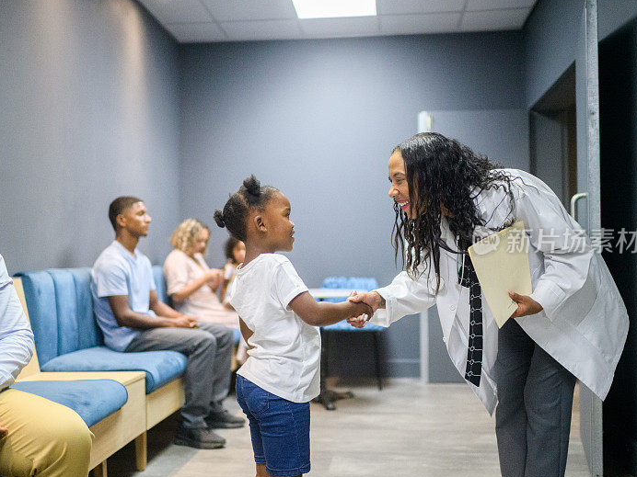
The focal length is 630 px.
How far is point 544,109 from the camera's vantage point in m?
4.98

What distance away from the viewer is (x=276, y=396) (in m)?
1.62

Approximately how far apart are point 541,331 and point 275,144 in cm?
397

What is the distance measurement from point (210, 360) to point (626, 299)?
2.07 meters

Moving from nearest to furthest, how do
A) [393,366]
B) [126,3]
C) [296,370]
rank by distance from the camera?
[296,370] < [126,3] < [393,366]

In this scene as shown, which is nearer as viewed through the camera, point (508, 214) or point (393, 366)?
point (508, 214)

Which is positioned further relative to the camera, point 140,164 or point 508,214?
point 140,164

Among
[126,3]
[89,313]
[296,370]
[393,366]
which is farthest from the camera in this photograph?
[393,366]

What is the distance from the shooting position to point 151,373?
285 cm

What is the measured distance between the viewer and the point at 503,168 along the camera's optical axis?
180cm

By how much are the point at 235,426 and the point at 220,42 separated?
3.40 meters

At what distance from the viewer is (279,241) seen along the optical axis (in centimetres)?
173

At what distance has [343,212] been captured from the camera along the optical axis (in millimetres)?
5317

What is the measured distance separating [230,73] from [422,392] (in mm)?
3104

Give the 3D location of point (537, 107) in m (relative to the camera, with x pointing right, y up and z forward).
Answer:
(1.69, 1.02, 4.90)

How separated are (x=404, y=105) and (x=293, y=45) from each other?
1086mm

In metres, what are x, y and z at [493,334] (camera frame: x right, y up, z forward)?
(0.50, -0.27, 1.81)

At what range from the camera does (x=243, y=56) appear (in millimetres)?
5444

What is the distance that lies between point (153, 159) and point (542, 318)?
375 centimetres

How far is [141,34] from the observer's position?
15.2 feet

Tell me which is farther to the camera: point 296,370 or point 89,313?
point 89,313

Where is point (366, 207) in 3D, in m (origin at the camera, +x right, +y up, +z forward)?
(0.41, 0.26, 5.30)

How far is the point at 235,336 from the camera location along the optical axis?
4.26 metres
